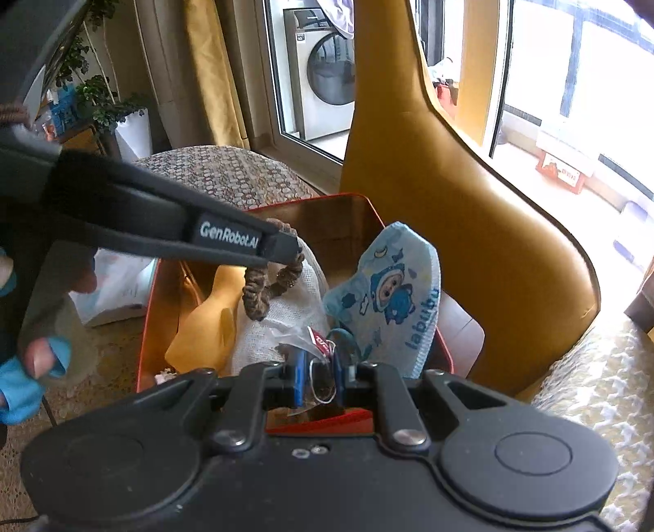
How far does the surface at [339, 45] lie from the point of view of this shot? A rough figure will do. 1329 millimetres.
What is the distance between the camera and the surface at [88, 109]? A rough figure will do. 1150 millimetres.
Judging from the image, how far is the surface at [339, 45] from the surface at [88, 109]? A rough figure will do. 1488 millimetres.
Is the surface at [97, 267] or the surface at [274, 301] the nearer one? The surface at [274, 301].
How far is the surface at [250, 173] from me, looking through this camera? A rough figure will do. 427 millimetres.
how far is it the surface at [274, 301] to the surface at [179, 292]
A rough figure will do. 123 millimetres.
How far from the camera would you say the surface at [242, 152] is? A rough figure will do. 482 millimetres.
